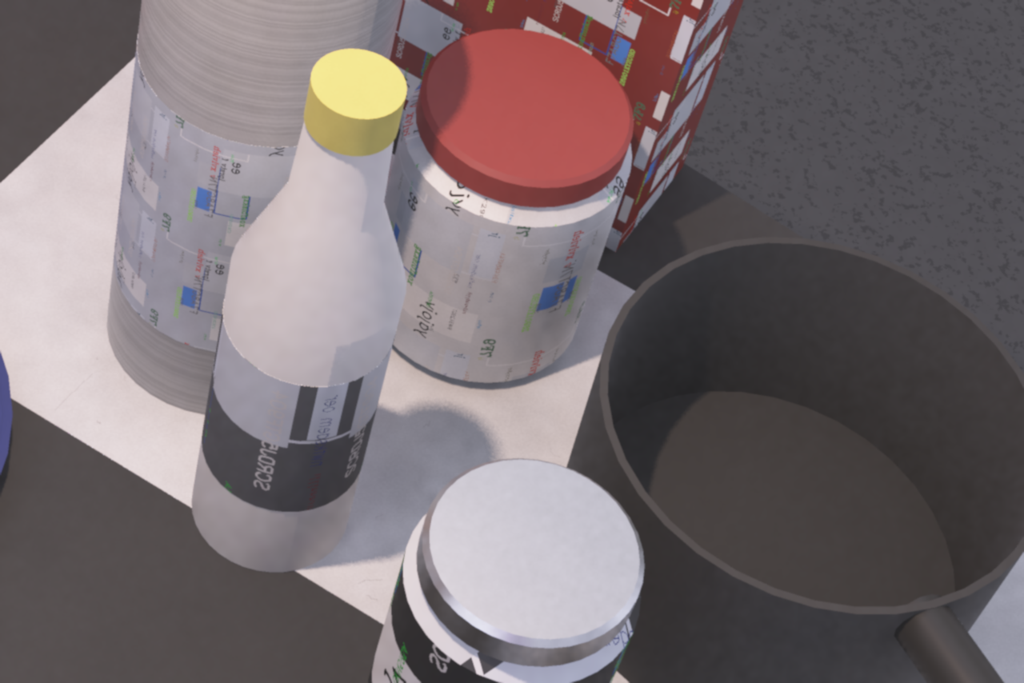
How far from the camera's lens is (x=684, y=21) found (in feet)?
3.15

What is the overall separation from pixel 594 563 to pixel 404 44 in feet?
1.10

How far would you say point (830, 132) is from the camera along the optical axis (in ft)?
7.10

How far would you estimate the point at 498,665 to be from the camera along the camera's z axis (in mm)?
771

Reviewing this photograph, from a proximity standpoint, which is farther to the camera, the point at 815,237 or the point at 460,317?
the point at 815,237

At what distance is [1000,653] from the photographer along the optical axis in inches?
38.19

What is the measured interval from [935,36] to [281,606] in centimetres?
147.8

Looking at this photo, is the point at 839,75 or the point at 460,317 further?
the point at 839,75

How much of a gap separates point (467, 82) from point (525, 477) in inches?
7.81

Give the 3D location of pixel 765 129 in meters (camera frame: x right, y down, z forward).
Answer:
(0.219, -0.184, 2.150)

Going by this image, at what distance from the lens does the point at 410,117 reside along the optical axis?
94.3 cm

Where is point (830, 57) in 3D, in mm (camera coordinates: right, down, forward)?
(285, -254, 2224)

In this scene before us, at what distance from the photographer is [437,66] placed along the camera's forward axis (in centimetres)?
93.7

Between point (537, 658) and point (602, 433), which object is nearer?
point (537, 658)

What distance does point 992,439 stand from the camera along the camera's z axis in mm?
954

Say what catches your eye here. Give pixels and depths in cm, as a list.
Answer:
- jar (514, 582): 77.1 cm

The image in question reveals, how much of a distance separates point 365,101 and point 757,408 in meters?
0.31

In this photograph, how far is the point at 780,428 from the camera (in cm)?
101.4
